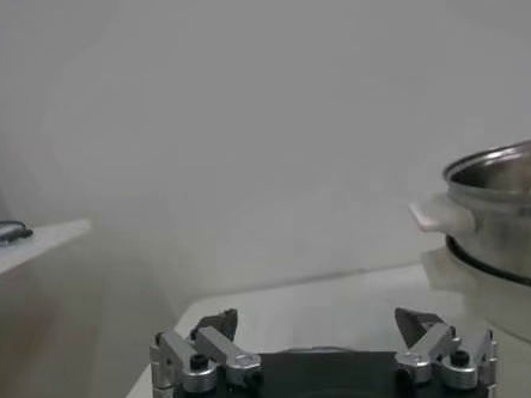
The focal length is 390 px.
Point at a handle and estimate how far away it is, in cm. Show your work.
Pixel: (440, 215)
Edges: (413, 215), (472, 215)
Span in pixels = 472 − 413 = 59 px
Physical span ≈ 5.3 cm
Depth = focal length × physical span ÷ span in pixels = 390 × 5.3 ÷ 59 = 35.0 cm
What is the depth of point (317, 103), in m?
0.68
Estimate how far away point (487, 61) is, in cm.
63.8
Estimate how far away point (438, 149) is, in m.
0.68
